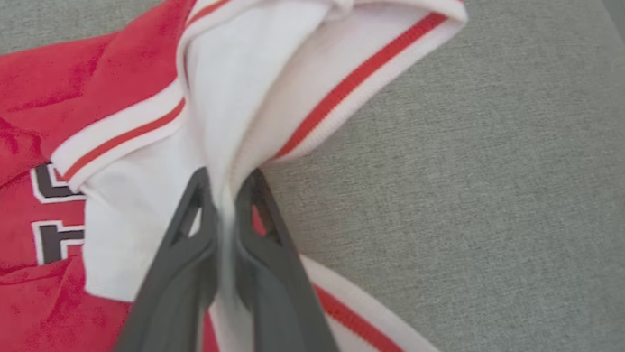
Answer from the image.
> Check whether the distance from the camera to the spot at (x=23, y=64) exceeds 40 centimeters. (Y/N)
N.
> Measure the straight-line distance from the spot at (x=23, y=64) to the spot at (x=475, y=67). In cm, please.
About 22.1 centimeters.
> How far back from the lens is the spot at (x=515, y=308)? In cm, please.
Its depth is about 21.0 centimeters.
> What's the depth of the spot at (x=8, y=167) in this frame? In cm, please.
Estimated at 16.5 centimeters.
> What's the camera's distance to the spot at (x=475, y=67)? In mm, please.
The spot at (x=475, y=67) sits about 240 millimeters away.
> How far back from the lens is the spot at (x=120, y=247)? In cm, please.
Looks like 15.3 centimeters.
